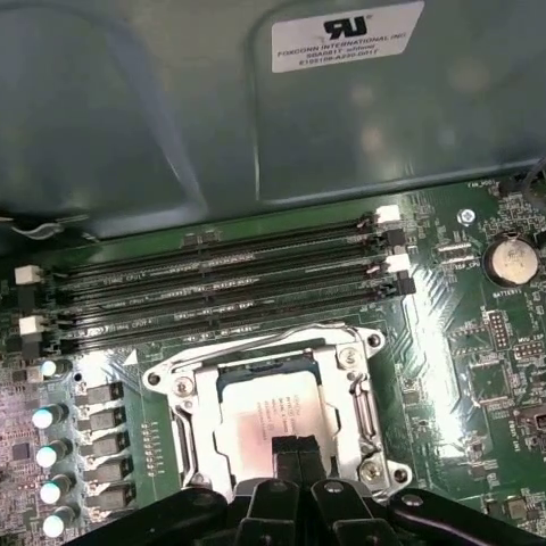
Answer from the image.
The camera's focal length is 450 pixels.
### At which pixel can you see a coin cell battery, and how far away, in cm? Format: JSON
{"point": [511, 259], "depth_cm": 19.3}

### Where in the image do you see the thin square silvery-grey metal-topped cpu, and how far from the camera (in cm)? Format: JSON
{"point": [274, 400], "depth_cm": 18.1}

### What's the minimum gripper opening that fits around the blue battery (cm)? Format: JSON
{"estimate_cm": null}

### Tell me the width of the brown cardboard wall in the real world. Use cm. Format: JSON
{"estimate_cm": null}

